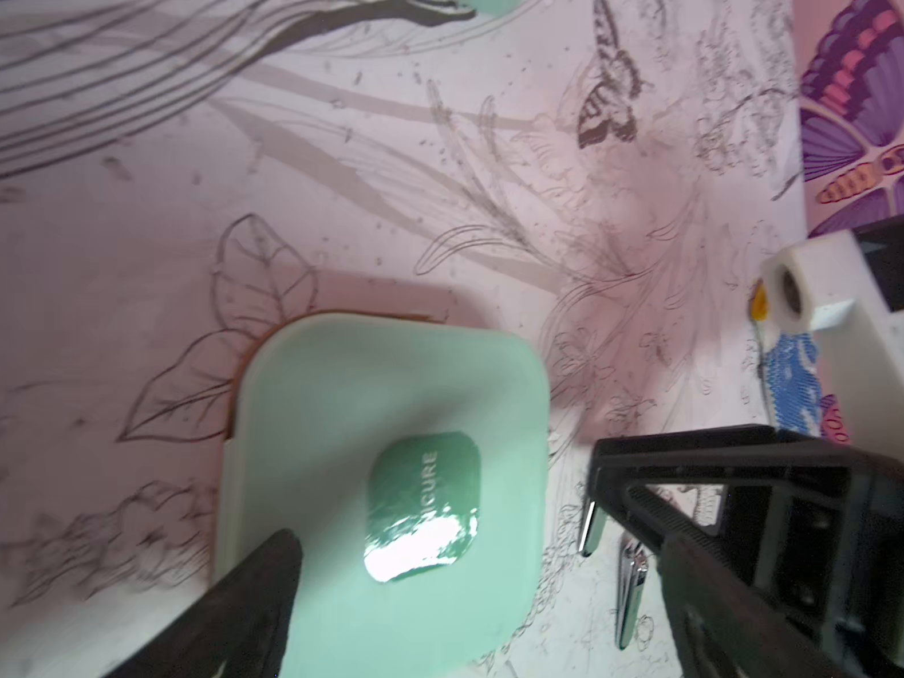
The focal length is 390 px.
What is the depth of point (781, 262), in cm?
14.9
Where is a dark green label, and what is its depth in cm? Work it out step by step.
Pixel: (422, 505)
Edge pixels: (419, 572), (426, 435)
Apparent span = √((426 - 419)² + (572 - 435)²) = 137 px
Physical span ≈ 4.1 cm
Depth = focal length × physical span / apparent span = 390 × 4.1 / 137 = 11.7 cm
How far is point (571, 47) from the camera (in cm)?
20.2
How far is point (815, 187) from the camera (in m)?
0.455
